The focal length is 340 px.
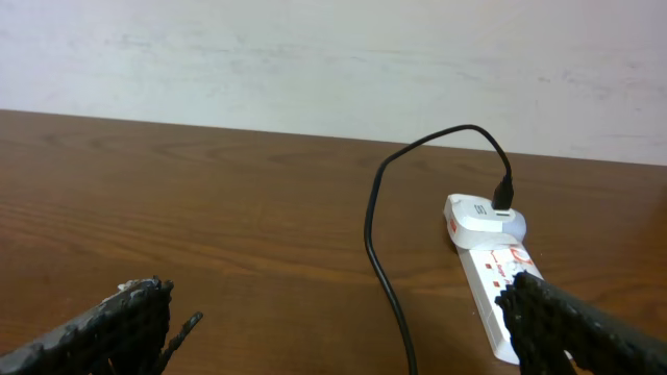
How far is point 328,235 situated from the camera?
14.93 inches

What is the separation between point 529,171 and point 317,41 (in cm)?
39.9

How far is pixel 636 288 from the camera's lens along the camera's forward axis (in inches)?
13.21

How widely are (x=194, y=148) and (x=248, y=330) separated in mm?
374

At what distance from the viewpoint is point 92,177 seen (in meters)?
0.466

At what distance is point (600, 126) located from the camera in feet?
1.885

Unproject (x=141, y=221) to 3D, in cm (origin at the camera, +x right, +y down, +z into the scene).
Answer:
(-21.9, 4.1, 38.9)

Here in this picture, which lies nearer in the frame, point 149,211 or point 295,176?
point 149,211

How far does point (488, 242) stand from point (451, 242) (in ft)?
0.170

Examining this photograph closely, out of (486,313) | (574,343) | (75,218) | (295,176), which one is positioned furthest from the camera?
(295,176)

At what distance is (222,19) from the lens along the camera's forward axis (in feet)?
1.773

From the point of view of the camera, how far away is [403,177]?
1.634 feet

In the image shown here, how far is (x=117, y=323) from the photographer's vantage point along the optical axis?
0.074 m

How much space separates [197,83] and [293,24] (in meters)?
0.202

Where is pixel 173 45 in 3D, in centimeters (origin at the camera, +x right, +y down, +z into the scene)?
(-26.5, -23.7, 56.7)

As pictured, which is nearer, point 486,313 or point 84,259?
point 486,313

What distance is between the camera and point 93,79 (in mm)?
610

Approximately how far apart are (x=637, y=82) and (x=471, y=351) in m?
0.549

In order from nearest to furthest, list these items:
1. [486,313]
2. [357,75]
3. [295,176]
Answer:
[486,313], [295,176], [357,75]

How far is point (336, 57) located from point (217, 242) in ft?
1.172

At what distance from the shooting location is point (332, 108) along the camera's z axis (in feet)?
1.970

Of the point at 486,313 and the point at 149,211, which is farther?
the point at 149,211

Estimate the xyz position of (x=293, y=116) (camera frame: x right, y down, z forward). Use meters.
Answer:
(-0.067, -0.127, 0.614)
